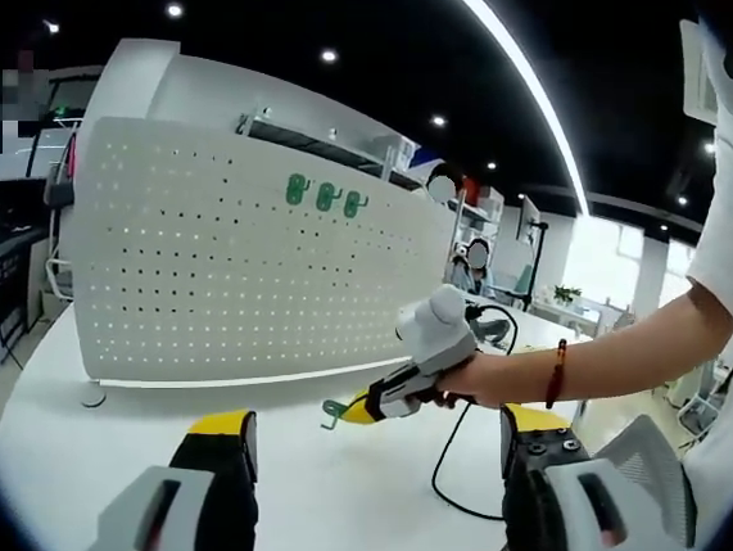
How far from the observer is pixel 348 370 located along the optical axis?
530mm

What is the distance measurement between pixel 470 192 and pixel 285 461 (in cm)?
510.4

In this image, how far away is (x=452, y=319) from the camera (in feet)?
0.796

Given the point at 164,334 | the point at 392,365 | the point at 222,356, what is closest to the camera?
the point at 164,334

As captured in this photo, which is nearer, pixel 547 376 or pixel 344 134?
pixel 547 376

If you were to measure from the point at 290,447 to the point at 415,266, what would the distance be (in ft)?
1.379

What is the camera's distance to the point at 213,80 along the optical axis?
188.3cm

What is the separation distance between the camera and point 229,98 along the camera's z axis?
2.057 metres

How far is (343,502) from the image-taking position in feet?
0.706

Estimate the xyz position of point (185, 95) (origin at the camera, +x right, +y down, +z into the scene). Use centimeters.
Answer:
(-176.6, -175.9, 175.5)

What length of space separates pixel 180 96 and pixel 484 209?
16.514ft

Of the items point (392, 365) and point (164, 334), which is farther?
point (392, 365)

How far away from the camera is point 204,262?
31.9cm

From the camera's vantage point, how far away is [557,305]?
3046mm

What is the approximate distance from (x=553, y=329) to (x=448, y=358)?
1.534 meters

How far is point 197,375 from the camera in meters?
0.339

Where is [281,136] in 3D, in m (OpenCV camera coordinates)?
(-0.789, -1.287, 2.201)

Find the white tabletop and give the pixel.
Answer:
(111, 420)
